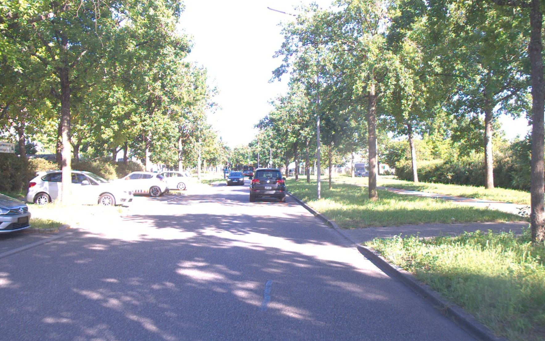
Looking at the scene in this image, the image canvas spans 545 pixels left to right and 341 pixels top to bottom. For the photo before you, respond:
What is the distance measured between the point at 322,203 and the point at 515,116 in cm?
1751

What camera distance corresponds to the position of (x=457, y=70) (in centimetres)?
1866

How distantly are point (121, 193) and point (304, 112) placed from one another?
24647mm

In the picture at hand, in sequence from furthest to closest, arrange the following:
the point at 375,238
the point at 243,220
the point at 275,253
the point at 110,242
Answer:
the point at 243,220 → the point at 110,242 → the point at 375,238 → the point at 275,253

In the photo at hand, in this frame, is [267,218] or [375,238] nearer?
[375,238]

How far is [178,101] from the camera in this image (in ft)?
113

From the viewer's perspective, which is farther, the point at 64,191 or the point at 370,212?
the point at 64,191

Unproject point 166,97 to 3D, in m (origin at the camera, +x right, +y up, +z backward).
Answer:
(-6.98, 4.58, -32.80)

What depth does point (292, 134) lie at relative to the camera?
53.7 meters

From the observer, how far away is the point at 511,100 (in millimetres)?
25951

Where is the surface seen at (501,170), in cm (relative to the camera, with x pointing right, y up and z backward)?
(1582, -3, -3422)

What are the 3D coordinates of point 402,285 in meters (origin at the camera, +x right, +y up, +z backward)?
(1.78, -1.50, -6.79)

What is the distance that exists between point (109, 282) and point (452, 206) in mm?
11465

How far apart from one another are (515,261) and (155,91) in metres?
28.0

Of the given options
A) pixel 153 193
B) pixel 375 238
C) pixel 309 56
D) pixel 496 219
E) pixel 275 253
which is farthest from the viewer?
pixel 153 193

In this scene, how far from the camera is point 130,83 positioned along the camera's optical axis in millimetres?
23310

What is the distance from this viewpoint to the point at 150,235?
472 inches

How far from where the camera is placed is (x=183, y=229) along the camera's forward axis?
13.0m

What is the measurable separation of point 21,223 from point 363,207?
10480 mm

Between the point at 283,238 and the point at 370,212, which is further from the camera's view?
the point at 370,212

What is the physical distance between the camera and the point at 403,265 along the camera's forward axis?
25.1 ft

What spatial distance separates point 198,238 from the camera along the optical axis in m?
11.2

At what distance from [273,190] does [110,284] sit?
57.4ft
